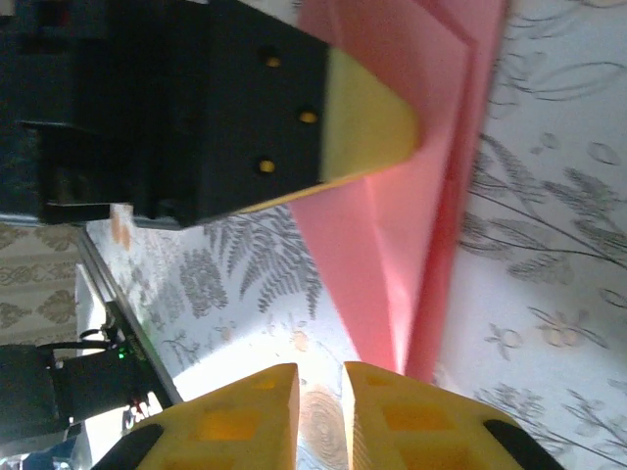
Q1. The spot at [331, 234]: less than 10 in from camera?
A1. Yes.

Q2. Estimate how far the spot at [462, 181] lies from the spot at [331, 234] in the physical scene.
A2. 2.6 in.

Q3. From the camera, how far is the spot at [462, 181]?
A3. 4.9 in.

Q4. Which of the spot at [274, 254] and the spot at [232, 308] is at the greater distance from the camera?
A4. The spot at [232, 308].

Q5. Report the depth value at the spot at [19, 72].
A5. 3.2 in.

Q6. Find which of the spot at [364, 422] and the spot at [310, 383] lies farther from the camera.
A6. The spot at [310, 383].

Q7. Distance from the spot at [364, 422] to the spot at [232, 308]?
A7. 7.7 in.

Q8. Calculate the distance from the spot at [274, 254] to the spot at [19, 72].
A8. 5.5 in.

